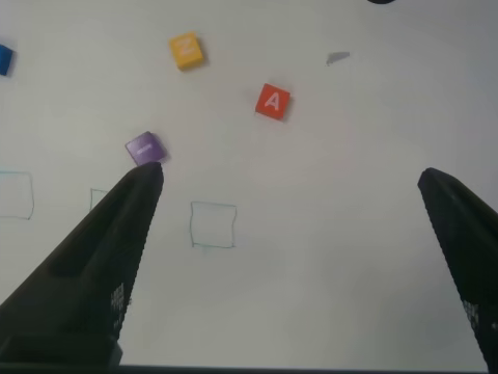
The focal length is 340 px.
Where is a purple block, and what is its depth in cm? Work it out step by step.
Position in the image: (145, 149)
Edges: (134, 158), (159, 142)
Size in the image = √((159 − 134)² + (158 − 142)²) = 30 px
Physical size ≈ 3.2 cm
Depth = focal length × physical size / size in the image = 340 × 3.2 / 30 = 36.3 cm
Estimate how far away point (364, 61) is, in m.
0.381
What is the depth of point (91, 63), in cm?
36.8
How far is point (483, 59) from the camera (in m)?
0.386
